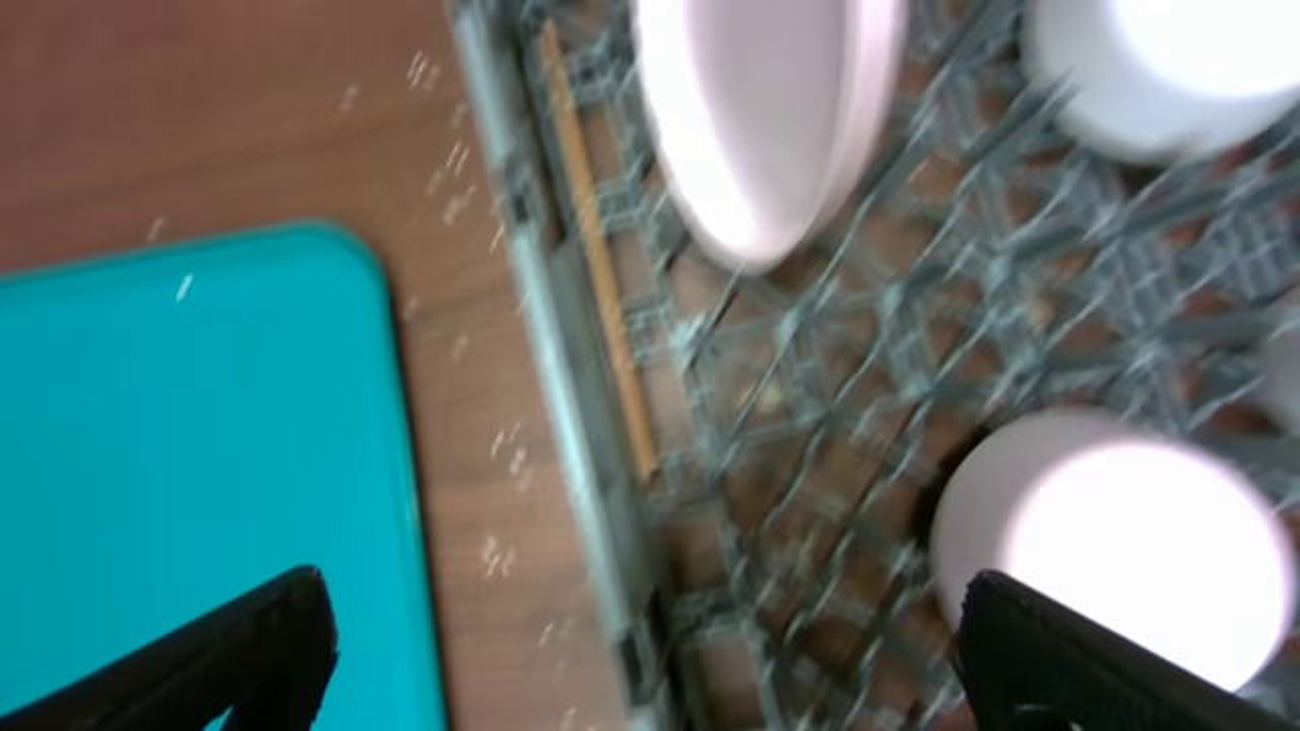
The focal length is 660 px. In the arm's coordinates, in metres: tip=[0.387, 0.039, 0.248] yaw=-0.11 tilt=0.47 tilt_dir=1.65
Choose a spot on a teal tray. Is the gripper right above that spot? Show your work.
Teal tray: pixel (206, 439)
Where the gripper would land: (692, 445)
Error right in the image ≈ -0.280 m
Error up in the image ≈ -0.002 m
Image right, in the arm's axes = (cos(yaw), sin(yaw)) = (cos(-0.11), sin(-0.11)) = (0.994, -0.110)
Image up, in the arm's axes = (-sin(yaw), cos(yaw)) = (0.110, 0.994)
Move = error right × image right + error up × image up = -0.280 × (0.994, -0.110) + (-0.002) × (0.110, 0.994) = (-0.279, 0.029) m
Goal = tip + move = (0.387, 0.039) + (-0.279, 0.029) = (0.108, 0.068) m
Distance to move = √((-0.279)² + 0.029²) = 0.281 m
Lined up (within 0.02 m)? 0.281 ≥ 0.02, so no
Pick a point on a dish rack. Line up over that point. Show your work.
Dish rack: pixel (1026, 277)
Where the gripper would land: (692, 445)
Error right in the image ≈ 0.162 m
Error up in the image ≈ 0.083 m
Image right, in the arm's axes = (cos(yaw), sin(yaw)) = (cos(-0.11), sin(-0.11)) = (0.994, -0.110)
Image up, in the arm's axes = (-sin(yaw), cos(yaw)) = (0.110, 0.994)
Move = error right × image right + error up × image up = 0.162 × (0.994, -0.110) + 0.083 × (0.110, 0.994) = (0.170, 0.065) m
Goal = tip + move = (0.387, 0.039) + (0.170, 0.065) = (0.557, 0.104) m
Distance to move = √(0.170² + 0.065²) = 0.182 m
Lined up before the move (within 0.02 m)? 0.182 ≥ 0.02, so no
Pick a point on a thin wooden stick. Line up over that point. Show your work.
Thin wooden stick: pixel (553, 57)
Where the gripper would land: (692, 445)
Error right in the image ≈ -0.074 m
Error up in the image ≈ 0.202 m
Image right, in the arm's axes = (cos(yaw), sin(yaw)) = (cos(-0.11), sin(-0.11)) = (0.994, -0.110)
Image up, in the arm's axes = (-sin(yaw), cos(yaw)) = (0.110, 0.994)
Move = error right × image right + error up × image up = -0.074 × (0.994, -0.110) + 0.202 × (0.110, 0.994) = (-0.051, 0.209) m
Goal = tip + move = (0.387, 0.039) + (-0.051, 0.209) = (0.336, 0.248) m
Distance to move = √((-0.051)² + 0.209²) = 0.215 m
Lined up before the move (within 0.02 m)? 0.215 ≥ 0.02, so no
